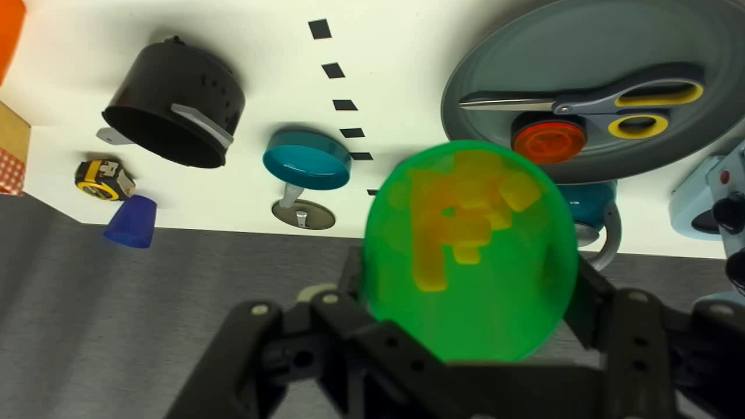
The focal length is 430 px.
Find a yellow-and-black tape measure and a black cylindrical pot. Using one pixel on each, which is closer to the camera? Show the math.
Yellow-and-black tape measure: pixel (104, 180), depth ≈ 60.4 cm
Black cylindrical pot: pixel (181, 87), depth ≈ 38.1 cm
Depths: 38.1 < 60.4
Closer to the camera: black cylindrical pot
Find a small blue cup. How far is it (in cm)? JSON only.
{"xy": [133, 222], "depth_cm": 70.1}
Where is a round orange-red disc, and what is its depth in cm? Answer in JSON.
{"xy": [550, 142], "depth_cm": 43.1}
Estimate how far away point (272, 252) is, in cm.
116.1
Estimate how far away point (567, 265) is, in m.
0.14
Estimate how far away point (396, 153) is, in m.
0.53
